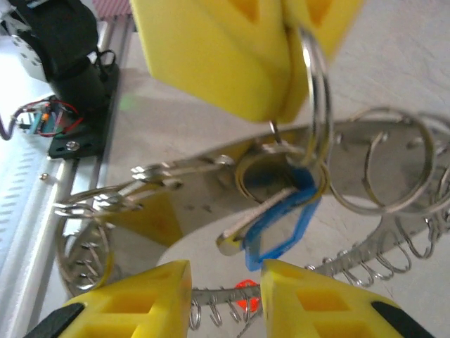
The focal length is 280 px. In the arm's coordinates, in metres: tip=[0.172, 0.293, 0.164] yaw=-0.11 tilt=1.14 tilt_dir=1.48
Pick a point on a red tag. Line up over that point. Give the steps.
Red tag: at (252, 304)
Spot straight below the gripper: below the image
Gap right in the image ≈ 0.013 m
Gap up in the image ≈ 0.026 m
Image right, in the arm's axes = (cos(yaw), sin(yaw)) = (cos(-0.11), sin(-0.11)) = (0.994, -0.110)
Image up, in the arm's axes = (-sin(yaw), cos(yaw)) = (0.110, 0.994)
Move = gap right · image right + gap up · image up = 0.013 · (0.994, -0.110) + 0.026 · (0.110, 0.994) = (0.016, 0.024) m
New position = tip + move = (0.172, 0.293) + (0.016, 0.024) = (0.188, 0.317) m
Length of the move = √(0.016² + 0.024²) = 0.029 m
Already lined up (within 0.02 m)? 0.029 ≥ 0.02, so no
